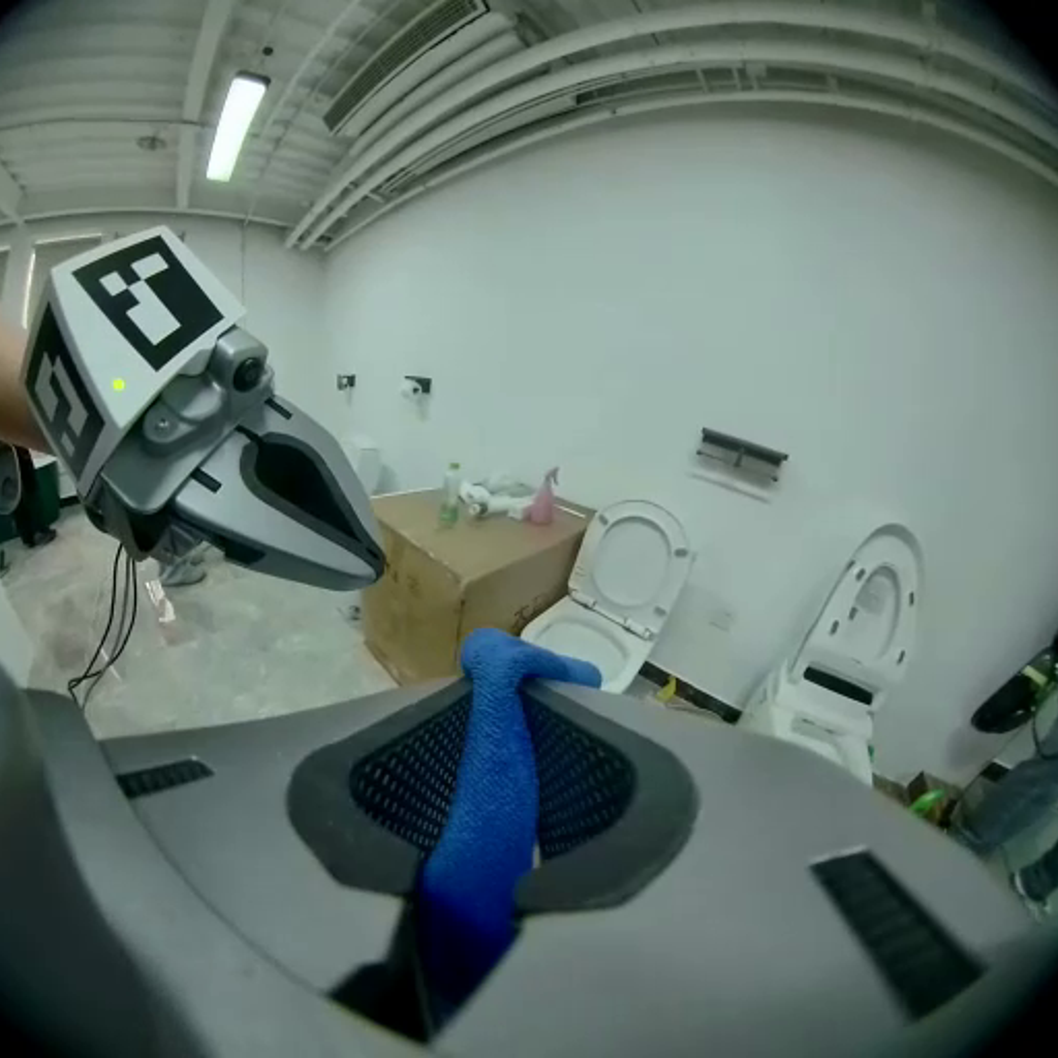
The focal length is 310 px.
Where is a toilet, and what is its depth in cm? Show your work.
Pixel: (633, 567)
Edge pixels: (575, 562), (666, 619)
Span in pixels = sqrt((666 - 575)^2 + (619 - 562)^2) = 107 px
Actual span ≈ 37.4 cm
Depth = focal length * actual span / span in pixels = 310 * 37.4 / 107 = 108.4 cm
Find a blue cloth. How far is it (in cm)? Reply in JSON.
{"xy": [490, 778], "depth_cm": 7.6}
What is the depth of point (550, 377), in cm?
132.8
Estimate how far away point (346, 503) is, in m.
0.160
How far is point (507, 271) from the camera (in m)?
1.319
